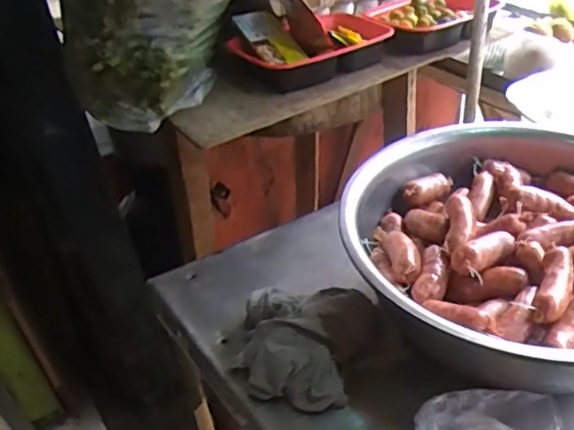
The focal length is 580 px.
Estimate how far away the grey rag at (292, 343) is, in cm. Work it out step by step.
Edge pixels: (224, 341), (375, 341)
True size ≈ 15.1 cm
Size in the image = 375 - 224 = 151 px
Distance from the camera = focal length * true size / size in the image = 580 * 15.1 / 151 = 58.0 cm
